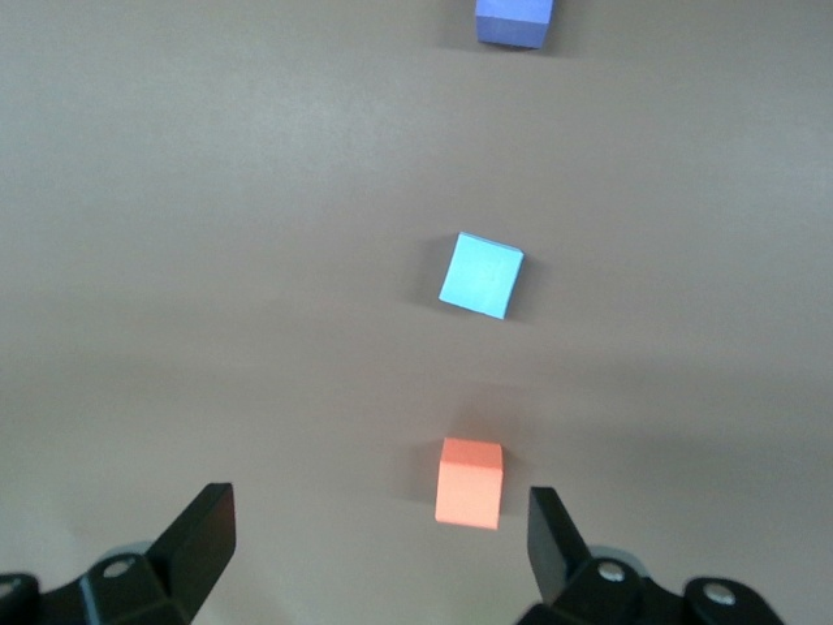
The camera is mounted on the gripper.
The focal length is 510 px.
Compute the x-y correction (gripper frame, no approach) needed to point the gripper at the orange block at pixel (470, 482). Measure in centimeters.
6.3cm right, 14.0cm down.

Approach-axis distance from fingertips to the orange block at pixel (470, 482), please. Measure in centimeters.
31.0cm.

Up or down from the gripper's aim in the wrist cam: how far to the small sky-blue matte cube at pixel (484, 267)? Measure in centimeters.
6.8cm up.

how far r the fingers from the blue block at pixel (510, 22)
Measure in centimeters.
40.0cm.

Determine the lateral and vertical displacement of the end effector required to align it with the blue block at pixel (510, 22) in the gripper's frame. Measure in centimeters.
8.9cm right, 27.0cm up.

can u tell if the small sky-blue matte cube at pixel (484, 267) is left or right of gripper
Right.

